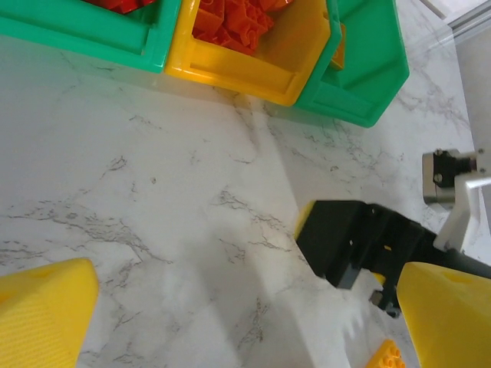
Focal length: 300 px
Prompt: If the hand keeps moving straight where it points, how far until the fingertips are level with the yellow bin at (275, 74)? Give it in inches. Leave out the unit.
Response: 7.5

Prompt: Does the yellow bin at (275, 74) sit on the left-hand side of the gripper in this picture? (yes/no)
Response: no

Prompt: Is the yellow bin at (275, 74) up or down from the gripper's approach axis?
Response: up

